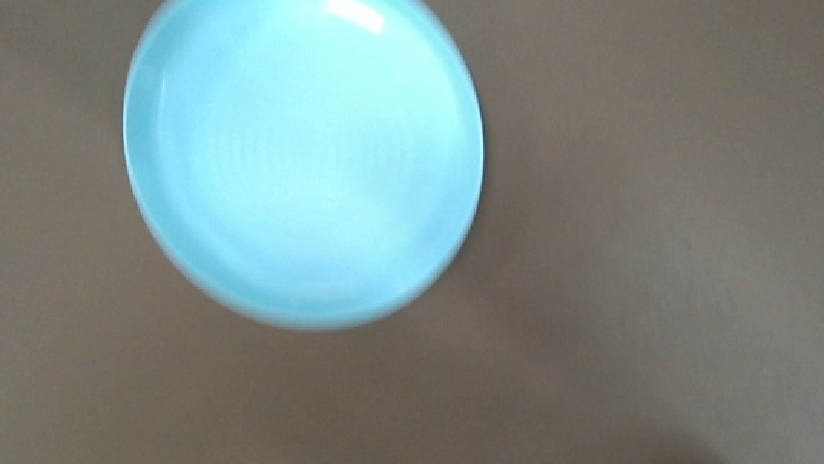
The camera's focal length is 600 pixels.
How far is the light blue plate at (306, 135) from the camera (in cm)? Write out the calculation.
True size ≈ 18.4 cm
Edge pixels: (125, 137), (482, 137)
Apparent size = 482 - 125 = 357 px
Depth = focal length * true size / apparent size = 600 * 18.4 / 357 = 30.9 cm
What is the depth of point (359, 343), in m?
0.369
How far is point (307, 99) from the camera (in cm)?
30.9
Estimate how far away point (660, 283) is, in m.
0.350
